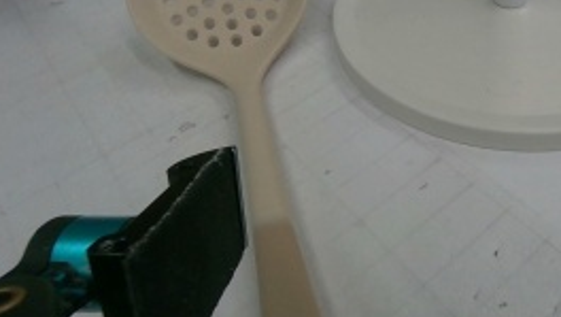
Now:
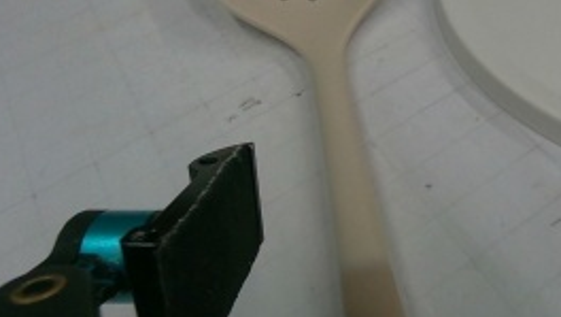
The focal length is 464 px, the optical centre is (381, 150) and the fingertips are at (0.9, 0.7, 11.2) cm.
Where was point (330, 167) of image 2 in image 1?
[250, 165]
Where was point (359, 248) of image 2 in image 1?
[271, 220]
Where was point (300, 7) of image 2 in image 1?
[226, 51]
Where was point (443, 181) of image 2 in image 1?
[338, 167]
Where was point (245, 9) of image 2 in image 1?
[181, 55]
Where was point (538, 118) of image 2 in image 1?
[410, 114]
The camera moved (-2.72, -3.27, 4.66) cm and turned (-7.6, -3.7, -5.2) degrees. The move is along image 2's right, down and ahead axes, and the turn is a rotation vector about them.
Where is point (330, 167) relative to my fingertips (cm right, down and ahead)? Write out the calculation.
Match in image 1: (250, 165)
Lens distortion: small
Without the rotation = (250, 165) rotated by (7.6, 3.7, 5.2) degrees = (283, 93)
Disparity in y = 93 - 167 = -74 px
Pixels from centre = 93 - 150 = -57 px
Depth = (focal length × move down - pixels from centre × move ahead) / disparity = (464 × (-3.27) - (-57) × 4.66) / (-74) = (-1517.28 - (-265.62)) / (-74) = -1251.66 / (-74) = 16.9 cm
Right of the camera = (x - centre x) × depth / focal length = (330 - 381) × 16.9 / 464 = -1.9 cm
Down from the camera = (y - centre y) × depth / focal length = (167 - 150) × 16.9 / 464 = 0.6 cm
Offset = (right, down, depth) - fingertips = (-1.9, 0.6, 16.9) - (0.9, 0.7, 11.2) = (-2.8, -0.1, 5.7) cm
Between the fingers? no
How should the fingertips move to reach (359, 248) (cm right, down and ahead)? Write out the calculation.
Match in image 1: (271, 220)
Lens distortion: small
Without the rotation = (271, 220) rotated by (7.6, 3.7, 5.2) degrees = (300, 149)
Disparity in y = 149 - 248 = -99 px
Pixels from centre = 149 - 150 = -1 px
Depth = (focal length × move down - pixels from centre × move ahead) / disparity = (464 × (-3.27) - (-1) × 4.66) / (-99) = (-1517.28 - (-4.66)) / (-99) = -1512.62 / (-99) = 15.3 cm
Right of the camera = (x - centre x) × depth / focal length = (359 - 381) × 15.3 / 464 = -0.7 cm
Down from the camera = (y - centre y) × depth / focal length = (248 - 150) × 15.3 / 464 = 3.2 cm
Offset = (right, down, depth) - fingertips = (-0.7, 3.2, 15.3) - (0.9, 0.7, 11.2) = (-1.6, 2.5, 4.1) cm
Between the fingers? no
